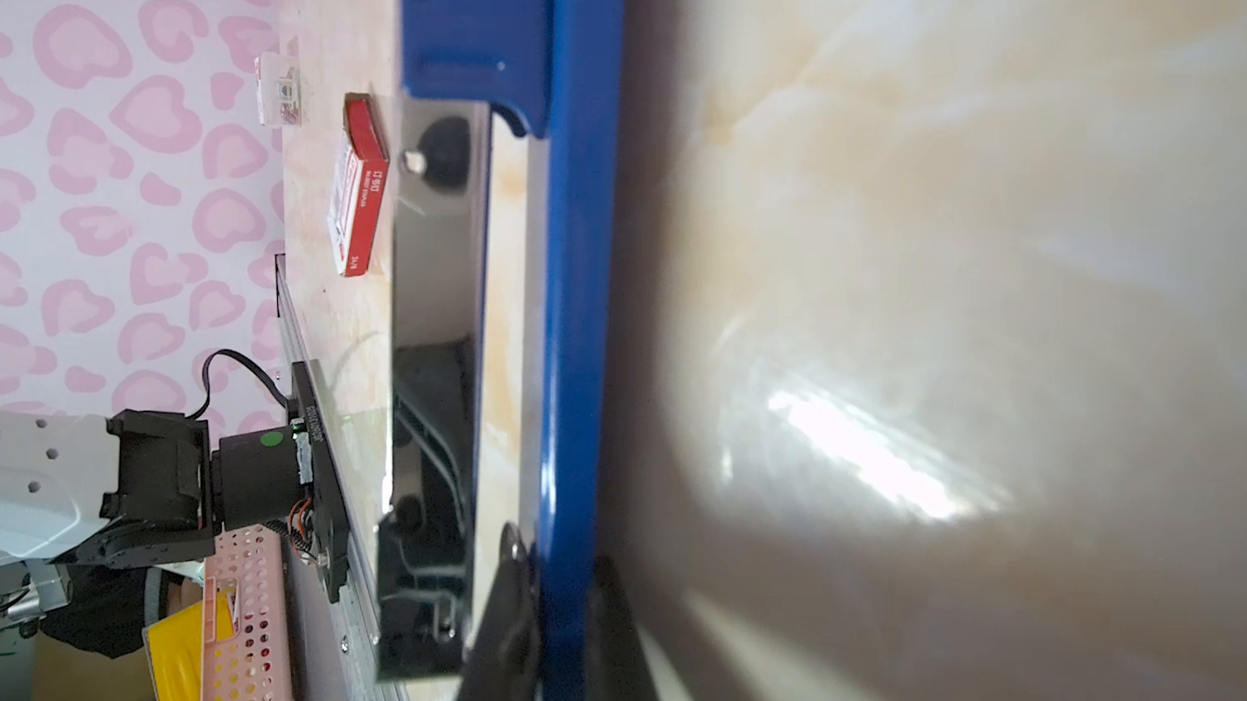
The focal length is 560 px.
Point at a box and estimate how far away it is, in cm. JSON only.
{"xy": [363, 157], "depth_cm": 21.9}
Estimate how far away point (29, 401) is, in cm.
61.6
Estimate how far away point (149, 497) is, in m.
0.341
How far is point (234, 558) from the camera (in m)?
0.707
